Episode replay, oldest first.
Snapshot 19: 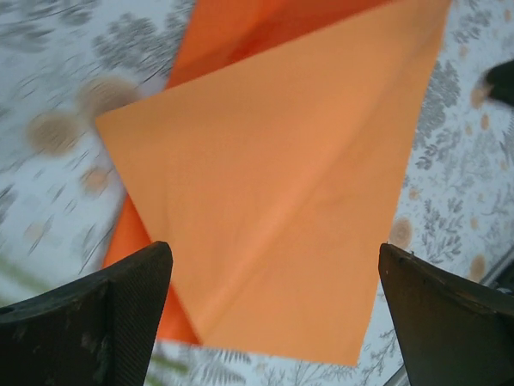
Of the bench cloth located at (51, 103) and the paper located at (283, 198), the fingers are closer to the paper.
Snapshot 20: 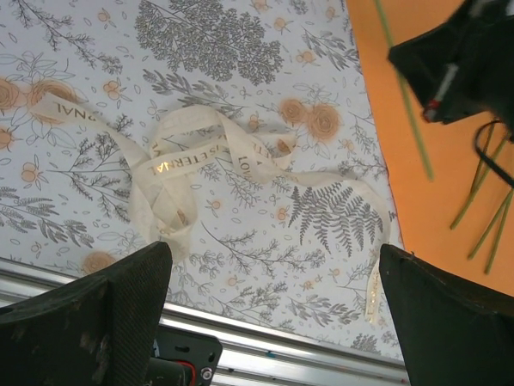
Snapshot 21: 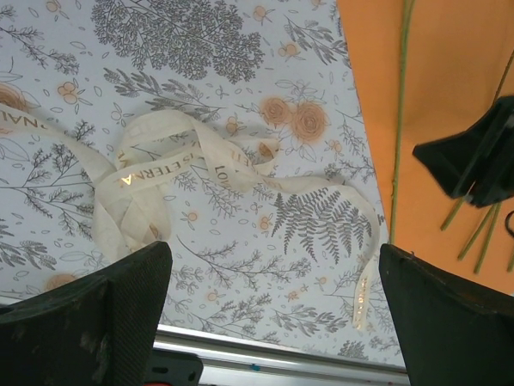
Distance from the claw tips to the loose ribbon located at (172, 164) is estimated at 0.19 meters.
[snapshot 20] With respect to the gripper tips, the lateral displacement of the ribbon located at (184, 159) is 0.09 meters to the left.
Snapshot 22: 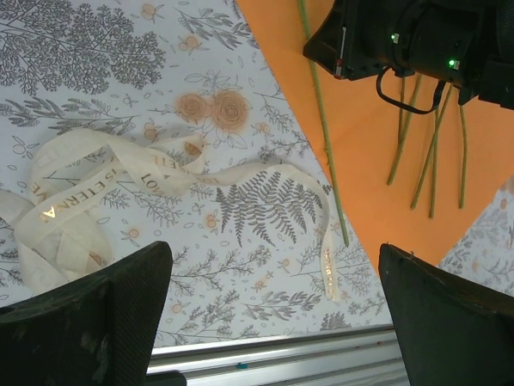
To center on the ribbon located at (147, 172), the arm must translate left.
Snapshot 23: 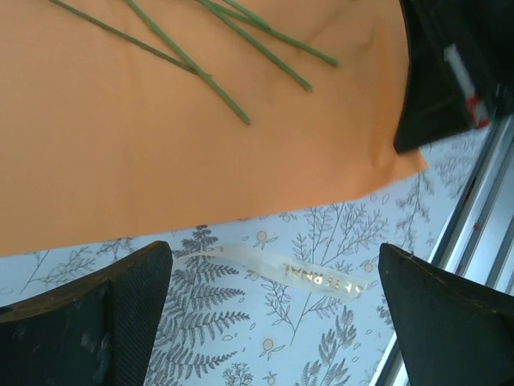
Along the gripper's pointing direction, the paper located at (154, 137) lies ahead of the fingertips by 0.16 meters.
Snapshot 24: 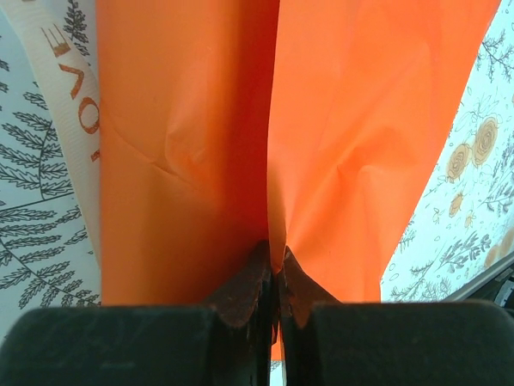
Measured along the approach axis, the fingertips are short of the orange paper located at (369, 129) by 0.05 meters.
